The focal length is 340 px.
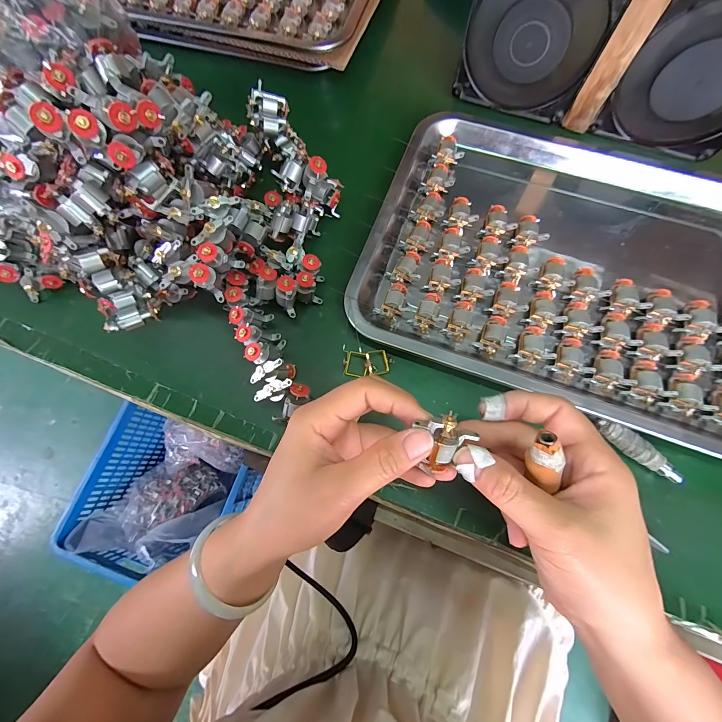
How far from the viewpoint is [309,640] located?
33.3 cm

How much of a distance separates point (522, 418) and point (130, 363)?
0.308 meters

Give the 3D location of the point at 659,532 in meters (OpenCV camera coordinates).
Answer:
(0.211, 0.121, 0.243)

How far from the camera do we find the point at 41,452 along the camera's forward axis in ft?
3.488

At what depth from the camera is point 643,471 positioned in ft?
0.850

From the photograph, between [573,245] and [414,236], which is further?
[573,245]

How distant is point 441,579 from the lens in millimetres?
416

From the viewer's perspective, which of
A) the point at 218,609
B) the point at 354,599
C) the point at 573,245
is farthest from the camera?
the point at 573,245

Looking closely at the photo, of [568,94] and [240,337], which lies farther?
[568,94]

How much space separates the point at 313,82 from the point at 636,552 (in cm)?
52.8

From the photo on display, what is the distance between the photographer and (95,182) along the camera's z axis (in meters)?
0.220

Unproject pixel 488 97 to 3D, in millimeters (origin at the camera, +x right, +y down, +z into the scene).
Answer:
(136, -281, 366)

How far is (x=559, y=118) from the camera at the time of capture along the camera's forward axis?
0.354 meters

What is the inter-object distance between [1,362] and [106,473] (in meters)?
0.718

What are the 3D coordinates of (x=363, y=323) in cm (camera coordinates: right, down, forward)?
(0.2, -3.1, 28.5)

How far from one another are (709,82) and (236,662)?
2.316ft

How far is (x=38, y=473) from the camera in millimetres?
1027

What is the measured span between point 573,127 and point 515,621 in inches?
21.51

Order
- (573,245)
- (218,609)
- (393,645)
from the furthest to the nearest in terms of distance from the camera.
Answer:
(573,245)
(393,645)
(218,609)

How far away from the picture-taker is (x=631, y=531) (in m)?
0.154

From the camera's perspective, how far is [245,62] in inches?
15.41

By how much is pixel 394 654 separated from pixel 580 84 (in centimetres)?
56.0

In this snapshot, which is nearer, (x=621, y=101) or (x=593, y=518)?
(x=593, y=518)
